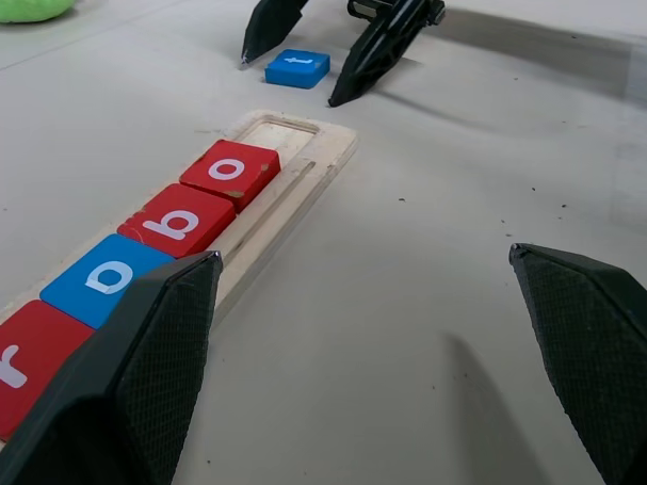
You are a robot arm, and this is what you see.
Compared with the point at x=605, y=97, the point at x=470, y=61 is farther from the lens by three centimetres.
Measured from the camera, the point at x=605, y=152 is nineteen centimetres away.
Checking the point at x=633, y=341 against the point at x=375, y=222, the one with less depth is the point at x=633, y=341.
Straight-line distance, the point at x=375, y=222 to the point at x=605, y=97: seventeen centimetres.
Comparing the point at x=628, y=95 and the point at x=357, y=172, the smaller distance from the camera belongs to the point at x=357, y=172.
